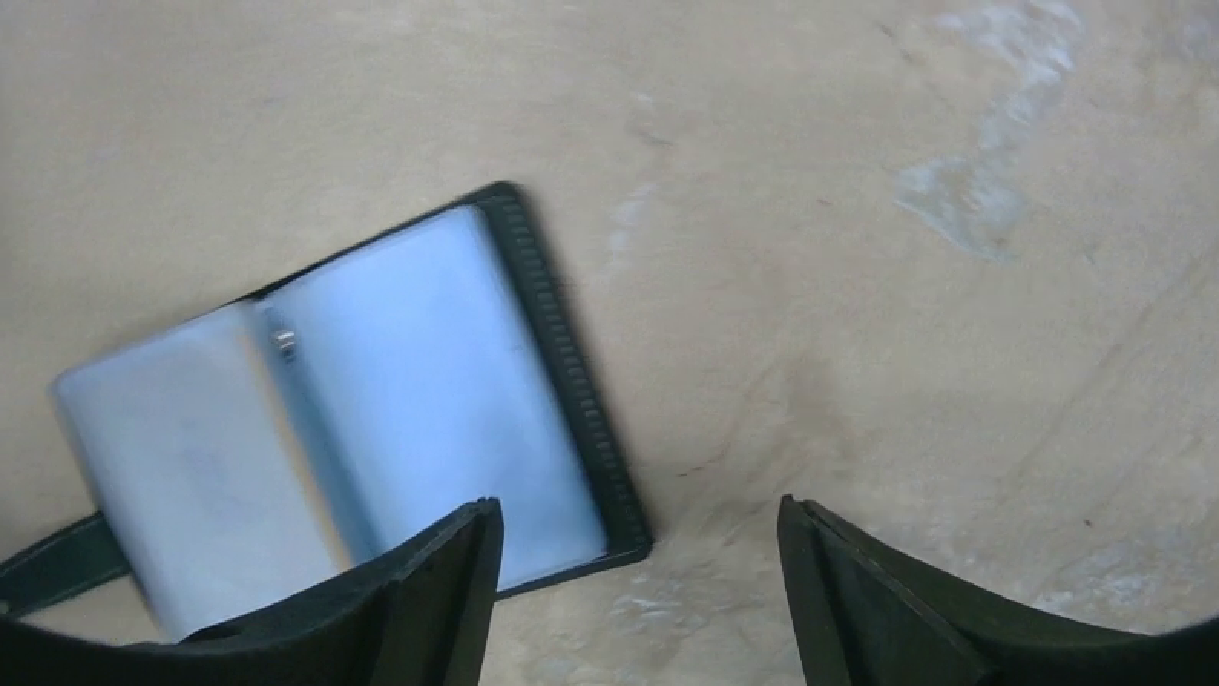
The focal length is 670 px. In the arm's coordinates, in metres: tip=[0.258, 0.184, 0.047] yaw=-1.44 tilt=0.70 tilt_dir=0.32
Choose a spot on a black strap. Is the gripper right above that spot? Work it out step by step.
Black strap: at (75, 560)
Spot straight below the gripper: (661, 461)
Error right in the picture: about -0.186 m
Error up in the picture: about -0.038 m
Picture right, in the arm's axes = (cos(yaw), sin(yaw)) = (cos(-1.44), sin(-1.44)) = (0.130, -0.991)
Picture up, in the arm's axes = (-sin(yaw), cos(yaw)) = (0.991, 0.130)
Move = error right * picture right + error up * picture up = -0.186 * (0.130, -0.991) + (-0.038) * (0.991, 0.130) = (-0.062, 0.179) m
Goal = tip + move = (0.258, 0.184) + (-0.062, 0.179) = (0.196, 0.363) m
Length of the move = sqrt((-0.062)^2 + 0.179^2) = 0.189 m
Lined up (within 0.02 m)? 0.189 >= 0.02, so no
